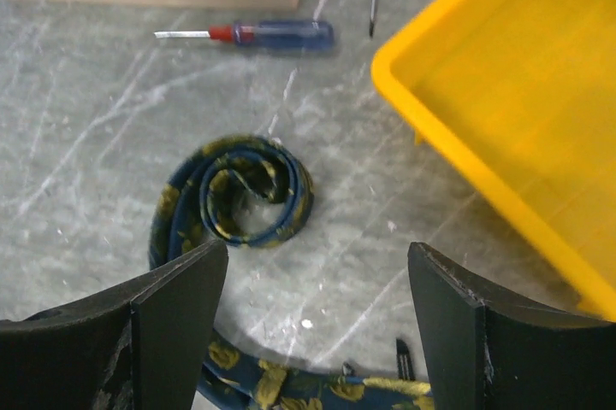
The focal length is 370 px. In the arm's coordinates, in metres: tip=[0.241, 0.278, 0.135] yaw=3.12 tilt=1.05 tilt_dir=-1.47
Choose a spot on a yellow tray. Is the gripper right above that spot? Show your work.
Yellow tray: at (537, 85)
Spot straight below the gripper: (362, 257)
Gap right in the image: about 0.128 m
Gap up in the image: about 0.122 m
Image right, in the arm's axes = (cos(yaw), sin(yaw)) = (cos(3.12), sin(3.12)) = (-1.000, 0.022)
Image up, in the arm's axes = (-sin(yaw), cos(yaw)) = (-0.022, -1.000)
Move = gap right * image right + gap up * image up = 0.128 * (-1.000, 0.022) + 0.122 * (-0.022, -1.000) = (-0.131, -0.119) m
Goal = tip + move = (0.241, 0.278) + (-0.131, -0.119) = (0.110, 0.159) m
Length of the move = sqrt((-0.131)^2 + (-0.119)^2) = 0.177 m
Lined up (within 0.02 m)? 0.177 >= 0.02, so no
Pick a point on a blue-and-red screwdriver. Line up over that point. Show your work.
Blue-and-red screwdriver: at (305, 34)
Spot straight below the gripper: (362, 257)
Gap right in the image: about -0.040 m
Gap up in the image: about 0.172 m
Image right, in the arm's axes = (cos(yaw), sin(yaw)) = (cos(3.12), sin(3.12)) = (-1.000, 0.022)
Image up, in the arm's axes = (-sin(yaw), cos(yaw)) = (-0.022, -1.000)
Move = gap right * image right + gap up * image up = -0.040 * (-1.000, 0.022) + 0.172 * (-0.022, -1.000) = (0.036, -0.173) m
Goal = tip + move = (0.241, 0.278) + (0.036, -0.173) = (0.277, 0.105) m
Length of the move = sqrt(0.036^2 + (-0.173)^2) = 0.177 m
Already lined up (within 0.02 m)? 0.177 >= 0.02, so no
